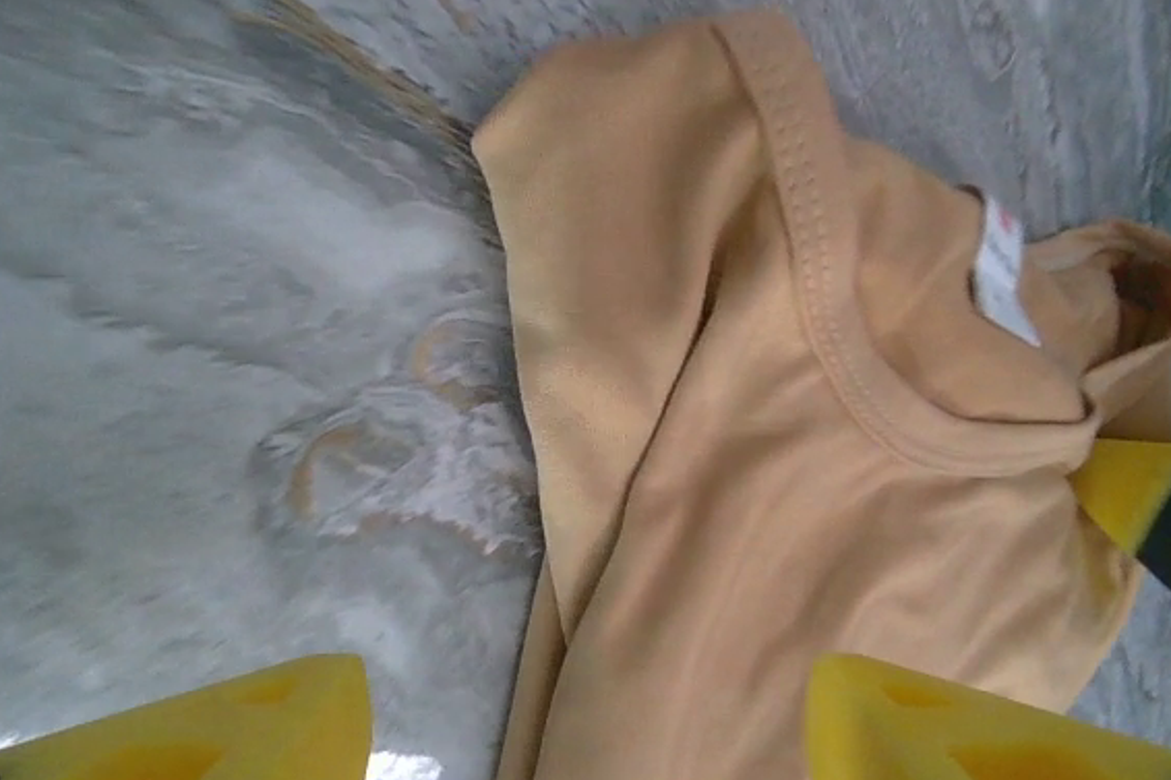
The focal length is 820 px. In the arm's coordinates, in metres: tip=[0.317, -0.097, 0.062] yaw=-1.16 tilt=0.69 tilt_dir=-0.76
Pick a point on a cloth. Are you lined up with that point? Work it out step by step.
Cloth: pixel (801, 456)
Going straight down, the gripper lands at: (404, 566)
Error right in the picture ~ 0.074 m
Error up in the picture ~ 0.010 m
Picture right, in the arm's axes = (cos(yaw), sin(yaw)) = (cos(-1.16), sin(-1.16)) = (0.399, -0.917)
Picture up, in the arm's axes = (-sin(yaw), cos(yaw)) = (0.917, 0.399)
Move = error right * picture right + error up * picture up = 0.074 * (0.399, -0.917) + 0.010 * (0.917, 0.399) = (0.039, -0.064) m
Target = tip + move = (0.317, -0.097) + (0.039, -0.064) = (0.356, -0.161) m
Distance to move = sqrt(0.039**2 + (-0.064)**2) = 0.075 m
Lined up (within 0.02 m)? 0.075 >= 0.02, so no
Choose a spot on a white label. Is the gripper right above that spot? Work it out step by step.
White label: pixel (1000, 259)
Going straight down, the gripper lands at: (404, 566)
Error right in the picture ~ 0.140 m
Error up in the picture ~ 0.047 m
Picture right, in the arm's axes = (cos(yaw), sin(yaw)) = (cos(-1.16), sin(-1.16)) = (0.399, -0.917)
Picture up, in the arm's axes = (-sin(yaw), cos(yaw)) = (0.917, 0.399)
Move = error right * picture right + error up * picture up = 0.140 * (0.399, -0.917) + 0.047 * (0.917, 0.399) = (0.099, -0.110) m
Target = tip + move = (0.317, -0.097) + (0.099, -0.110) = (0.416, -0.207) m
Distance to move = sqrt(0.099**2 + (-0.110)**2) = 0.148 m
Lined up (within 0.02 m)? 0.148 >= 0.02, so no
